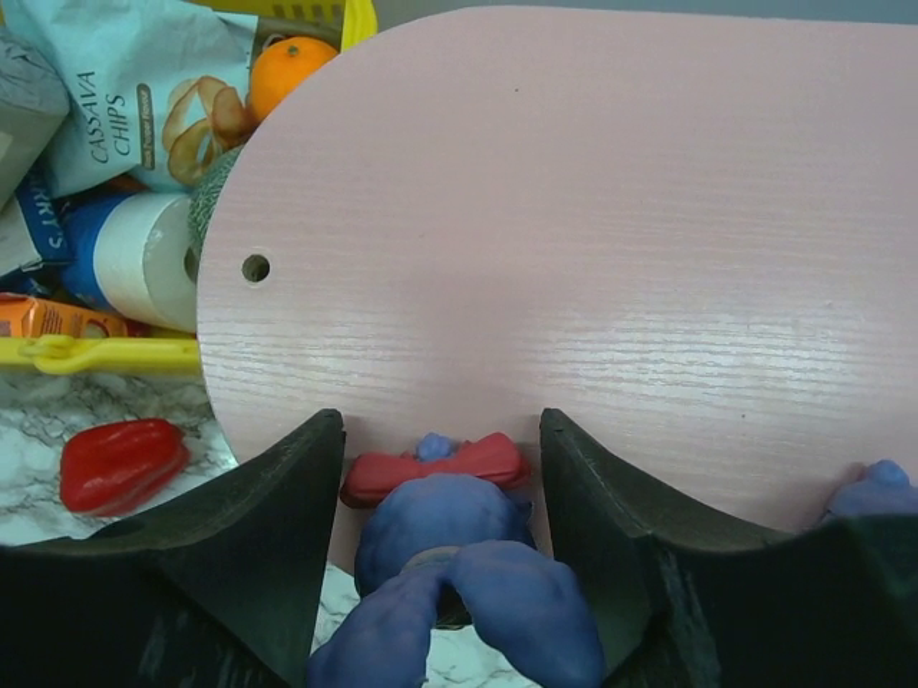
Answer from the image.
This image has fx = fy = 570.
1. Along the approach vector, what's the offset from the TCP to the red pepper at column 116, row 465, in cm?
around 13.8 centimeters
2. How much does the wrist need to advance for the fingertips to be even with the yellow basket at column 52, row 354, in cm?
around 10.0 centimeters
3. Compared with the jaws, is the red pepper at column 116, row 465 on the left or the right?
left
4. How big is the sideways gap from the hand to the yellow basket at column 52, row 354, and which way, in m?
left: 0.201 meters
